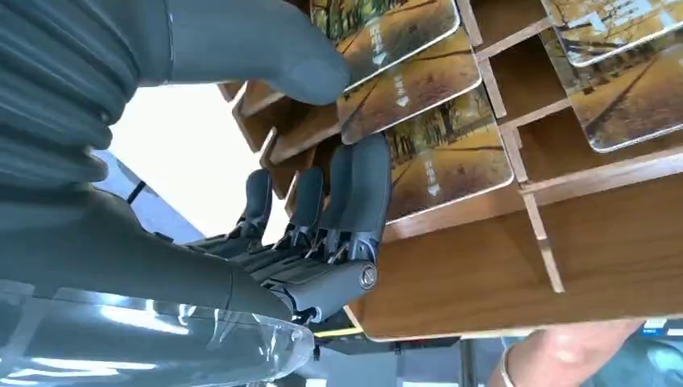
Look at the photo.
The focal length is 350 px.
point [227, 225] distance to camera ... 37cm
